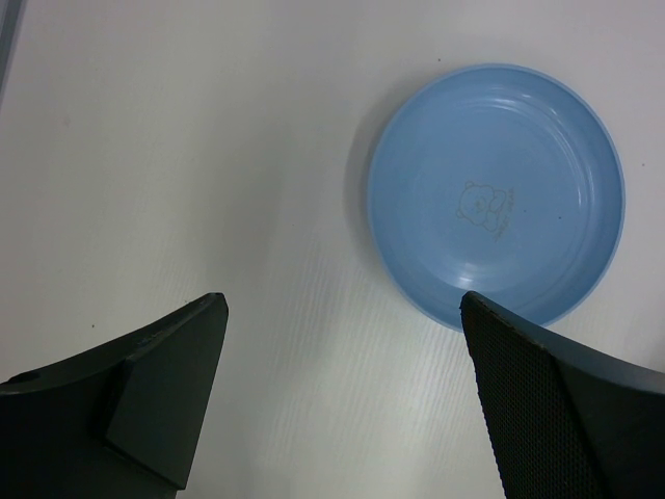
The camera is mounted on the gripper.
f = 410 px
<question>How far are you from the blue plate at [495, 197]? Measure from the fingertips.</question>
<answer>approx 21.8 cm</answer>
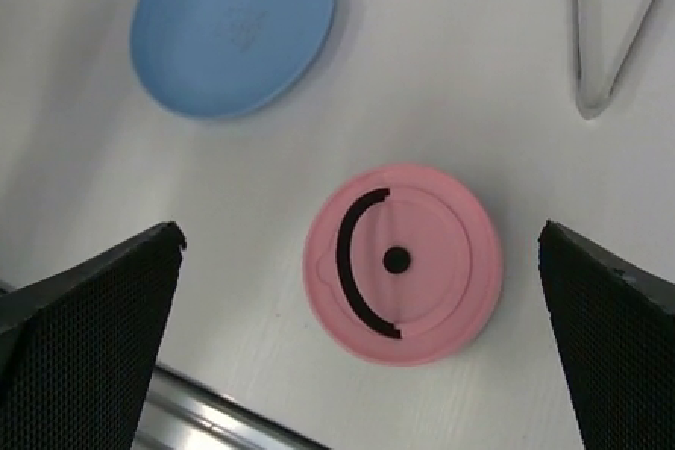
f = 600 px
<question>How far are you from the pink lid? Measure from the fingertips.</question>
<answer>approx 21.9 cm</answer>
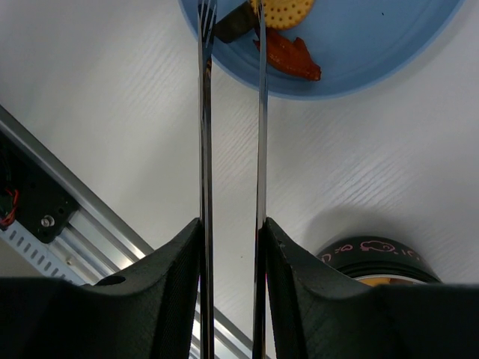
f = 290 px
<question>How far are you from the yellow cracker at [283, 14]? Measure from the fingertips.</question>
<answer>approx 15.9 cm</answer>
